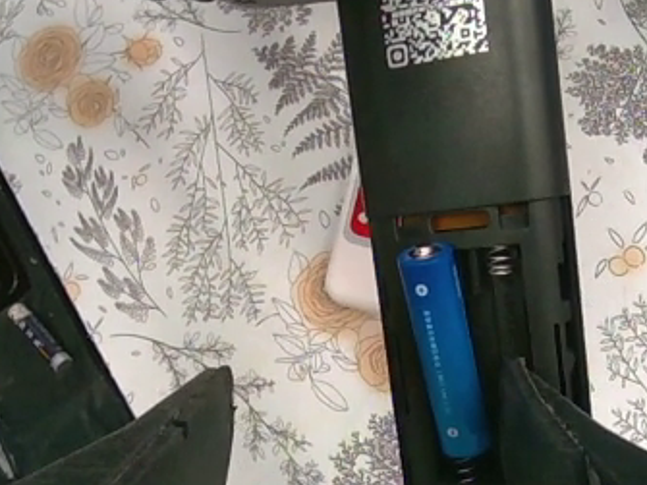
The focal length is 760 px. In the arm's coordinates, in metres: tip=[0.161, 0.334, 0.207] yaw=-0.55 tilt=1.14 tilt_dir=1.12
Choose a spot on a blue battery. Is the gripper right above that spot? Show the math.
Blue battery: at (425, 265)
Going straight down, the gripper lands at: (372, 390)
Offset right in the picture ≈ 0.014 m
Offset up in the picture ≈ 0.019 m
Picture right, in the arm's axes = (cos(yaw), sin(yaw)) = (cos(-0.55), sin(-0.55)) = (0.853, -0.523)
Picture up, in the arm's axes = (-sin(yaw), cos(yaw)) = (0.523, 0.853)
Move = offset right · picture right + offset up · picture up = 0.014 · (0.853, -0.523) + 0.019 · (0.523, 0.853) = (0.022, 0.009) m
Target = tip + move = (0.161, 0.334) + (0.022, 0.009) = (0.183, 0.343) m
Distance to move = √(0.022² + 0.009²) = 0.024 m
Lined up (within 0.02 m)? 0.024 ≥ 0.02, so no
